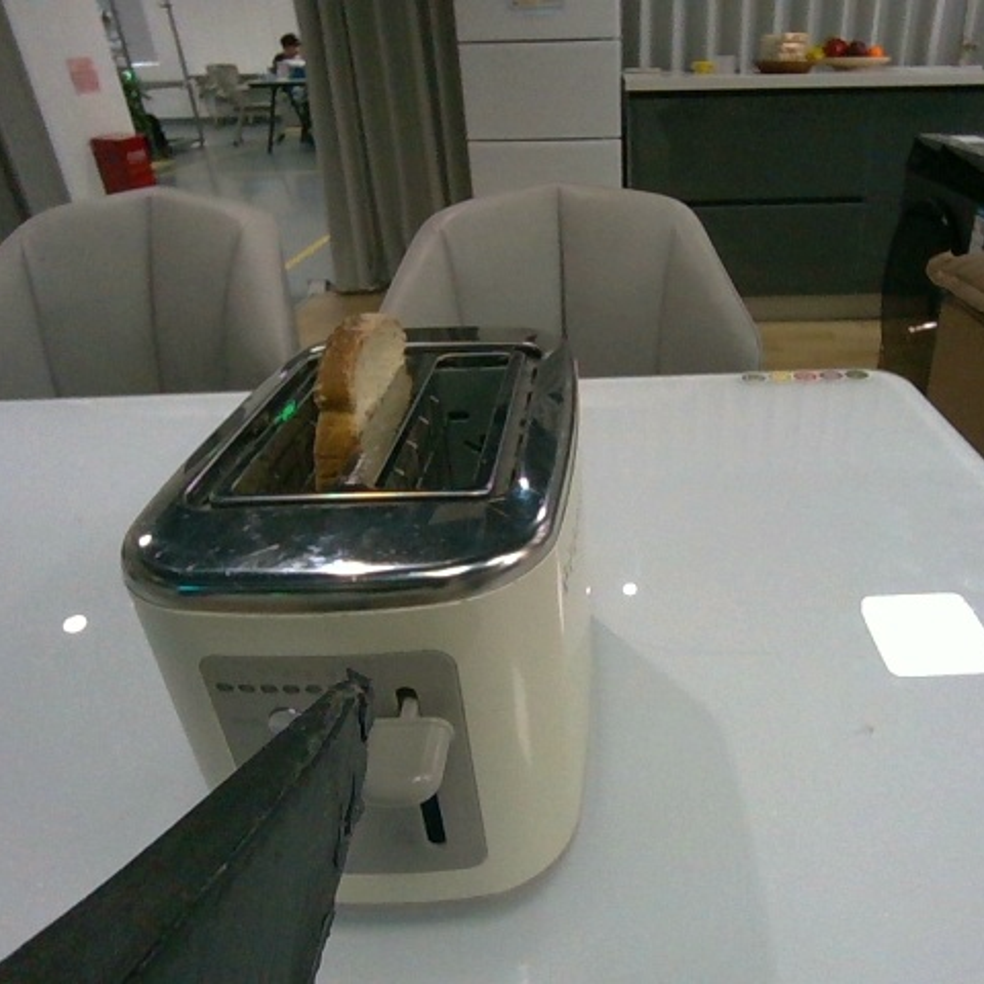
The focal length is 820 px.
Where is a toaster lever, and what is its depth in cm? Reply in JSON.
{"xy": [417, 749], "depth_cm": 24.8}
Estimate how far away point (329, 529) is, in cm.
26.7
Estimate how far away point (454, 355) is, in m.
0.422
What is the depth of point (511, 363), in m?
0.413
